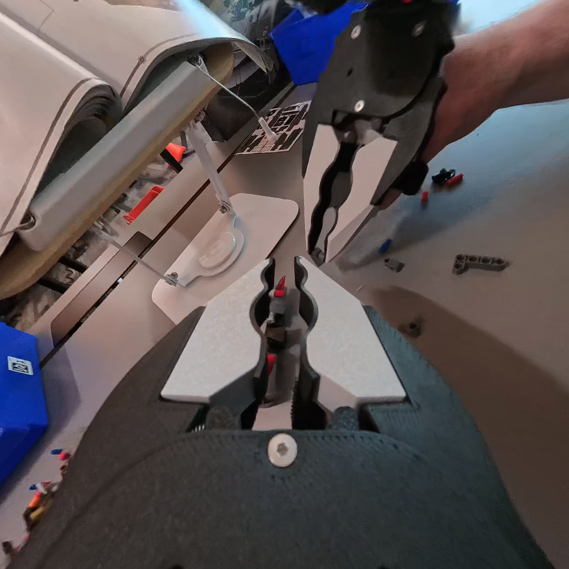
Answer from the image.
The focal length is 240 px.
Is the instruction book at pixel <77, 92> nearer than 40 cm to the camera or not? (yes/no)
yes

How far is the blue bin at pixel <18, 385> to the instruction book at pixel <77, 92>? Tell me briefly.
Close to 40.9 cm.

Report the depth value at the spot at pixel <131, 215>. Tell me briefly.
Roughly 201.5 cm.

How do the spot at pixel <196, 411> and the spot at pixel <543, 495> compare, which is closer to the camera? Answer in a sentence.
That would be the spot at pixel <196, 411>.

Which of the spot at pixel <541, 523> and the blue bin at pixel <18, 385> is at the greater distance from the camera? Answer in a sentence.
The blue bin at pixel <18, 385> is more distant.

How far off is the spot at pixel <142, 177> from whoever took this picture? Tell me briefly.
Close to 343.9 cm.

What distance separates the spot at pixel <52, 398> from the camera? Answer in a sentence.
It's about 35.0 cm away.

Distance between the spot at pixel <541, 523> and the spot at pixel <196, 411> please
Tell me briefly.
roughly 18.3 cm

